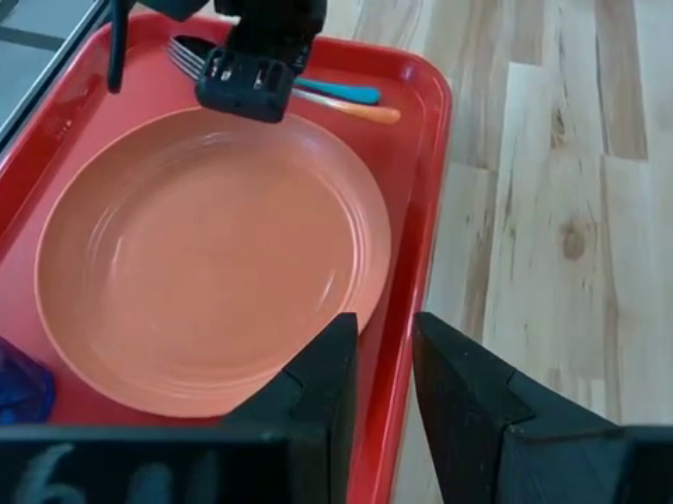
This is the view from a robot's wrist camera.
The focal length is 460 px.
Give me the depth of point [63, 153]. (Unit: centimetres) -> 40.4
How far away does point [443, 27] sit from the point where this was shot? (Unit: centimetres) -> 48.5
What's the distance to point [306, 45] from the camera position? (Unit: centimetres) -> 30.1
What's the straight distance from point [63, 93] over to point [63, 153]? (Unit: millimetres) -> 58
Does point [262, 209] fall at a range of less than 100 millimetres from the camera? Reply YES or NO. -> NO
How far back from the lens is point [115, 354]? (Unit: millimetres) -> 299
